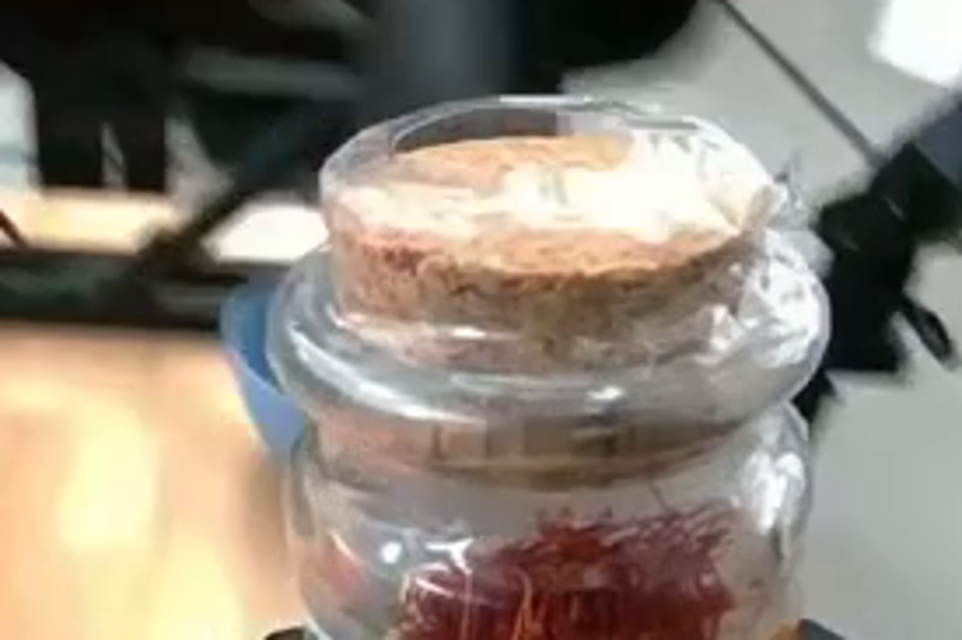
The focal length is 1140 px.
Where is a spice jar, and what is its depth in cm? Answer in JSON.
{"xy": [550, 320], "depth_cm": 7.0}
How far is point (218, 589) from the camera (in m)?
0.52
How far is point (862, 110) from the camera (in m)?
3.75
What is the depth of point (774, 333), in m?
0.07
